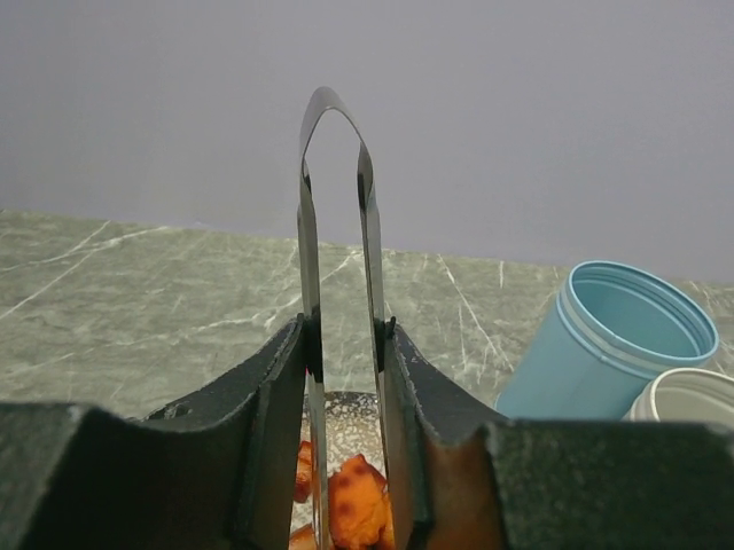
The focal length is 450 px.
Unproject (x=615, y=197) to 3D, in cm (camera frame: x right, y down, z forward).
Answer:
(32.7, -10.5, 58.3)

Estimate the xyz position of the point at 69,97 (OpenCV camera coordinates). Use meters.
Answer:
(-0.311, -0.189, 0.466)

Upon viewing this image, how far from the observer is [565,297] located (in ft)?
1.06

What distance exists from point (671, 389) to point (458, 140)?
345 mm

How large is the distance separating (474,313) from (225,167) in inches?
13.25

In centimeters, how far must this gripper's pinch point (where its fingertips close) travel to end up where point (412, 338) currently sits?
33.2

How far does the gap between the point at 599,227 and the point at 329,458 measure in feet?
1.59

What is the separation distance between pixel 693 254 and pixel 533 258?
0.24 meters

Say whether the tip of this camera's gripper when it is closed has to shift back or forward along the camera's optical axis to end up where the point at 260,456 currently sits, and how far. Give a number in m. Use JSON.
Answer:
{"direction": "back", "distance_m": 0.075}

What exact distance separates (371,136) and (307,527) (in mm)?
396

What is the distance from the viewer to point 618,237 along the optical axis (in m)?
0.62

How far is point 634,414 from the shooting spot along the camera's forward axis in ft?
0.86

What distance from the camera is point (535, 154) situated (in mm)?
539

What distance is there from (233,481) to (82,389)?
372 mm

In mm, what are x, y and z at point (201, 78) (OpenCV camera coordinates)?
(-171, -208, 465)

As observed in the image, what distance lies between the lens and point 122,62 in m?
0.45

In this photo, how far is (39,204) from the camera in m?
0.53

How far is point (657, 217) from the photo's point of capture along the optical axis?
60.5cm

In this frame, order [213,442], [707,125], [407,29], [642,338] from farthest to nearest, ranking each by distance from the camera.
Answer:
[707,125], [407,29], [642,338], [213,442]

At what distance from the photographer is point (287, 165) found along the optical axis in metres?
0.53

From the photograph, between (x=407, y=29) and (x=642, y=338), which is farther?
(x=407, y=29)

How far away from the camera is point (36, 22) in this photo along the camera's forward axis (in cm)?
42.5

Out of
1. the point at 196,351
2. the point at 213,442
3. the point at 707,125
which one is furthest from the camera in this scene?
the point at 707,125

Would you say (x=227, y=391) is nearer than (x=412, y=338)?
Yes

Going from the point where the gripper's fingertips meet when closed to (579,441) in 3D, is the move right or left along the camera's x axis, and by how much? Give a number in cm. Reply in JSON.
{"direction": "right", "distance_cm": 2.2}

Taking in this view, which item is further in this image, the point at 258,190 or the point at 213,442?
the point at 258,190

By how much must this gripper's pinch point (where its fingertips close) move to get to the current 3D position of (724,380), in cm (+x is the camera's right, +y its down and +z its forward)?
(22.9, 4.6, 12.7)
